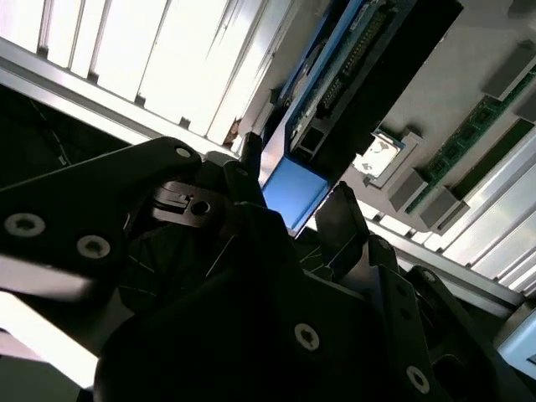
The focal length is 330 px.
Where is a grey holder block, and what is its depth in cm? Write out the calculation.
Location: (410, 188)
Opposite edges: (391, 203), (421, 177)
Size in pixels = sqrt((421 - 391)^2 + (203 - 177)^2) = 40 px
True size: about 3.3 cm
Depth = focal length * true size / size in pixels = 330 * 3.3 / 40 = 27.2 cm
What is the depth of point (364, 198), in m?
0.300
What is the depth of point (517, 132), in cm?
25.5
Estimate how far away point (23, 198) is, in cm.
6.6
